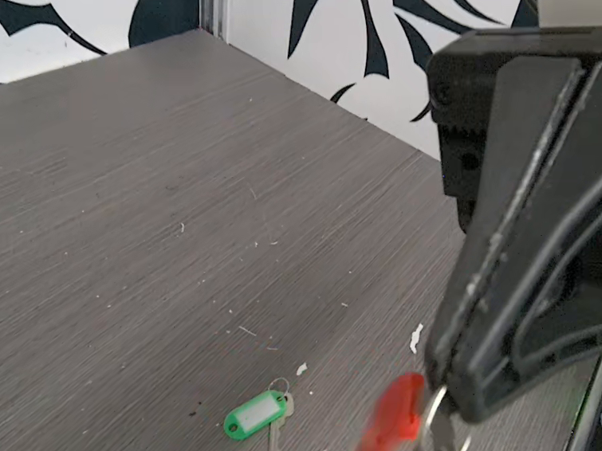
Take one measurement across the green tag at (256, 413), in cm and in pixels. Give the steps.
Real size ≈ 4.8 cm
Endpoints: (224, 432), (284, 398)
Size in the image = √((284 − 224)² + (432 − 398)²) = 69 px
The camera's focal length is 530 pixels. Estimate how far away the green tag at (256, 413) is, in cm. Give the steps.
Distance = focal length × real size ÷ size in the image = 530 × 4.8 ÷ 69 = 36.9 cm
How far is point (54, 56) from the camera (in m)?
0.70
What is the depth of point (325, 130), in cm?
71.3
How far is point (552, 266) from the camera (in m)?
0.10
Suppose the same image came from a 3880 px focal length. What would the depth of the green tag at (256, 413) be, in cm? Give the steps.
Distance = focal length × real size ÷ size in the image = 3880 × 4.8 ÷ 69 = 269.9 cm
